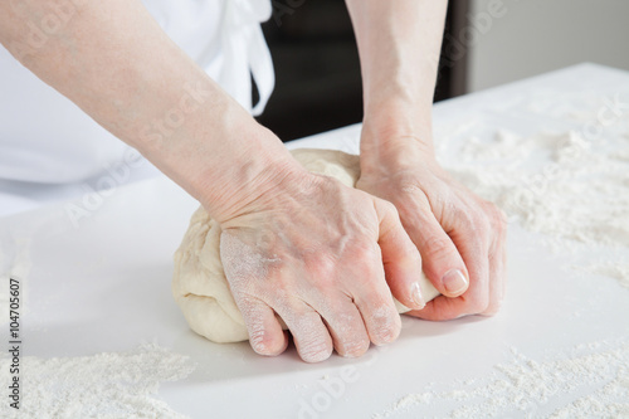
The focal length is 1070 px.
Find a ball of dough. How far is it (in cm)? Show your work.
Pixel: (208, 267)
Edges: (180, 307), (359, 169)
Size in pixels = sqrt((359 - 180)^2 + (307 - 169)^2) = 226 px
True size ≈ 14.5 cm
Depth = focal length * true size / size in pixels = 1070 * 14.5 / 226 = 68.7 cm
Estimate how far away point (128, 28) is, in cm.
61.9
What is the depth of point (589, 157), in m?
0.908
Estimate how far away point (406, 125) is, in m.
0.774
